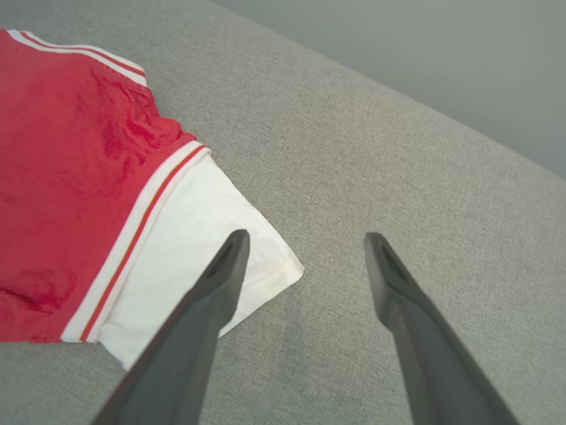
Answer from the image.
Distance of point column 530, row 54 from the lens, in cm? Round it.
36 cm
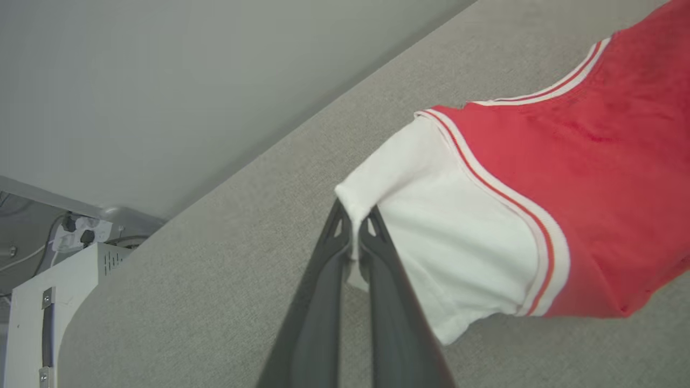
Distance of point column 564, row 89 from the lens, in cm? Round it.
24 cm
